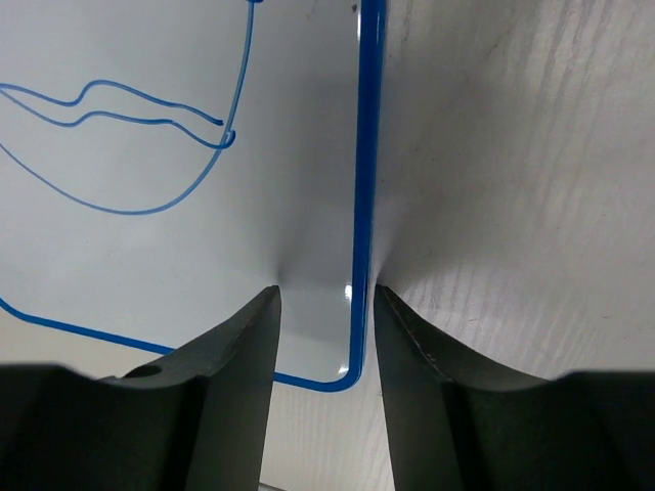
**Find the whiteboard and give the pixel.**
[155, 257]

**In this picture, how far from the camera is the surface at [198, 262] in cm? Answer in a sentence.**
Its depth is about 16.5 centimetres.

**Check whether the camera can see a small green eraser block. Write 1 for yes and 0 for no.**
0

